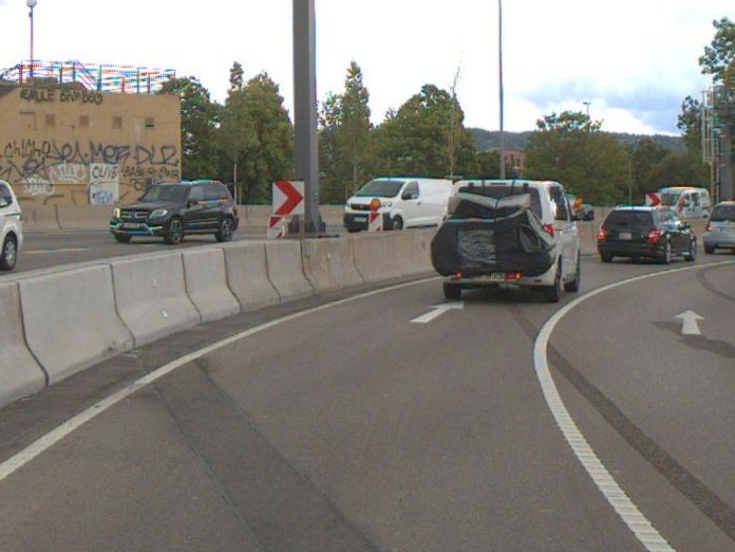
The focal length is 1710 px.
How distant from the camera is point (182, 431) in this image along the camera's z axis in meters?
11.6

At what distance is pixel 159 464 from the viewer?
10.2 m

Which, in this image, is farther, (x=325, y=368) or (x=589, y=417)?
(x=325, y=368)

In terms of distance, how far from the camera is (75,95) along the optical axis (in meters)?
58.3

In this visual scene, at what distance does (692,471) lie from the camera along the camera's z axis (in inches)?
406

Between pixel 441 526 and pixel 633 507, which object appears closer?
pixel 441 526

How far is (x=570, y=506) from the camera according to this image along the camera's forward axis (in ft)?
29.4

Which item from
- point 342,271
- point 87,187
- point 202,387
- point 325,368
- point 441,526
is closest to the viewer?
point 441,526

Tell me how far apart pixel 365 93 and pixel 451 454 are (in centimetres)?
6191

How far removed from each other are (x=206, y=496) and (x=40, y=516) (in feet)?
3.33

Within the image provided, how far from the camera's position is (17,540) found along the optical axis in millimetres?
7910

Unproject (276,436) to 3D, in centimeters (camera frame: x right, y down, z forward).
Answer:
(-60, 101, 1135)

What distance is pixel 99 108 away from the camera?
58.9 m

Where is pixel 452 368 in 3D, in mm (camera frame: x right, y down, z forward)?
(811, 836, 16258)

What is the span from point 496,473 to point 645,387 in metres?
5.34

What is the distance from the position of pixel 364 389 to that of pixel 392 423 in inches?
84.7

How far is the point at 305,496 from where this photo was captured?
360 inches

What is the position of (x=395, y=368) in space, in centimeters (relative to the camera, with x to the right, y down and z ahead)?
(26, 83, 1614)

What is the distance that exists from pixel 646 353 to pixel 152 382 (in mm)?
6249

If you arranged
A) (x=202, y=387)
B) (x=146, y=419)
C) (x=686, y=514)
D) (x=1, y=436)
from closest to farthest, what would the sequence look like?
(x=686, y=514) → (x=1, y=436) → (x=146, y=419) → (x=202, y=387)

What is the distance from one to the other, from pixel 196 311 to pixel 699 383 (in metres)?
7.26

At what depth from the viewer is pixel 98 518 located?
27.9 ft

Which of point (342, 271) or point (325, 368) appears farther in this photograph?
point (342, 271)
